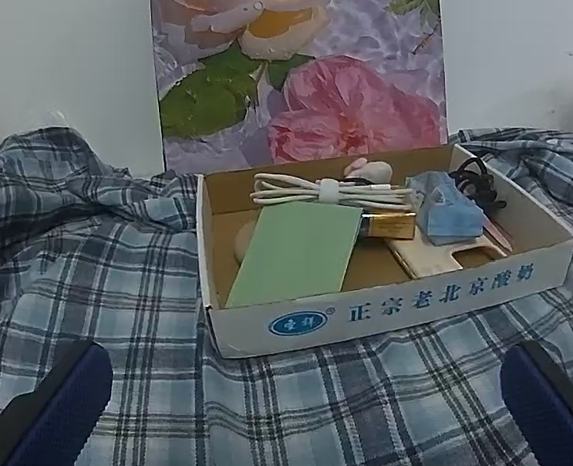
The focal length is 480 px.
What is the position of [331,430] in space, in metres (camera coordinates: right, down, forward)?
(0.020, 0.094, 0.211)

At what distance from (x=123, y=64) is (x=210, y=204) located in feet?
0.67

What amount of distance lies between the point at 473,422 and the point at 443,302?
0.08 m

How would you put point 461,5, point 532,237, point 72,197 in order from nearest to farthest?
point 532,237
point 72,197
point 461,5

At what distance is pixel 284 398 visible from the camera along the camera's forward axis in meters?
0.23

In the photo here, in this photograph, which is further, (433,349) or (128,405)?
(433,349)

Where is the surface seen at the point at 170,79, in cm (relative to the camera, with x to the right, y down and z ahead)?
(-11.6, -15.0, 44.1)

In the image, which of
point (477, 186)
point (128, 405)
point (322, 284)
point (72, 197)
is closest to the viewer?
point (128, 405)

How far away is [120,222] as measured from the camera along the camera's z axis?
0.38 m

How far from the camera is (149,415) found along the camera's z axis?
0.23 meters

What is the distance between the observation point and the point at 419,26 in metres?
0.43

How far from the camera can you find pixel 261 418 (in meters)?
0.22

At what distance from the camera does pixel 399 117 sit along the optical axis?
0.46m

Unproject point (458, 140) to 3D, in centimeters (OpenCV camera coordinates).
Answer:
(18.8, -10.1, 48.7)

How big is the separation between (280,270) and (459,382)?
127 mm

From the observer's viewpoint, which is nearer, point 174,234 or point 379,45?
point 174,234

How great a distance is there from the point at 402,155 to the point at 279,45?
0.16 m

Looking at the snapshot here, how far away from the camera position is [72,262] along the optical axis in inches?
12.74

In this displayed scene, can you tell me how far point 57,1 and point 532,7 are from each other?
1.838 ft

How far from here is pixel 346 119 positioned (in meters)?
0.46

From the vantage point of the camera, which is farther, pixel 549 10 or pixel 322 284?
pixel 549 10

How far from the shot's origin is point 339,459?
196 mm

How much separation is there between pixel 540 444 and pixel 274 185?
0.27m
